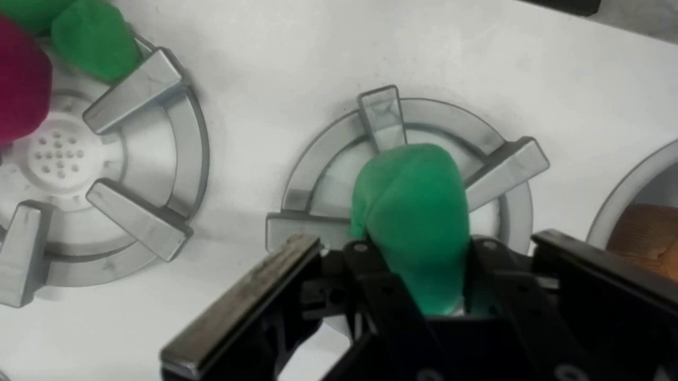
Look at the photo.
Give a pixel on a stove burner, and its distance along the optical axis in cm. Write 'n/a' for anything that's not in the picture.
(450,114), 20.0 cm
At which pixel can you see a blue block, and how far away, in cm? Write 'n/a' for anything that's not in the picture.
n/a
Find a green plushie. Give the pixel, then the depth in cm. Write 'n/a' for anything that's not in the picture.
(418,203), 14.4 cm
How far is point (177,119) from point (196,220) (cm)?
5.4
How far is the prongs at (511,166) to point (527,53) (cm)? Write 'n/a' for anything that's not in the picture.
6.7
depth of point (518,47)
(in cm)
20.7
